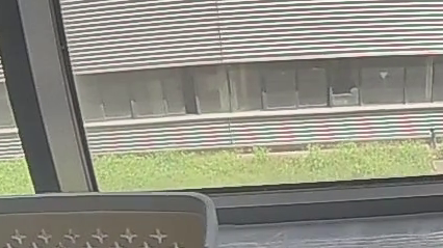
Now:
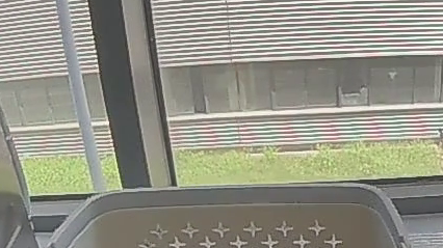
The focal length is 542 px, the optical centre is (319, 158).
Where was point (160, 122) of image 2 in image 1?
[77, 128]
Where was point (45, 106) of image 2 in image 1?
out of view
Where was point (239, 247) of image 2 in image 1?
out of view
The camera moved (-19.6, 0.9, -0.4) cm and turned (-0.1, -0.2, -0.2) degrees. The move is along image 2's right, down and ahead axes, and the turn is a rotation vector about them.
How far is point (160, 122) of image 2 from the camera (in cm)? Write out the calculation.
Match in image 1: (77, 128)
Lens distortion: too large to triangulate
Estimated depth ≈ 116.3 cm
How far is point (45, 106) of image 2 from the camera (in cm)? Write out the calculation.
Match in image 1: out of view, so can't triangulate
Estimated depth ≈ 115.4 cm
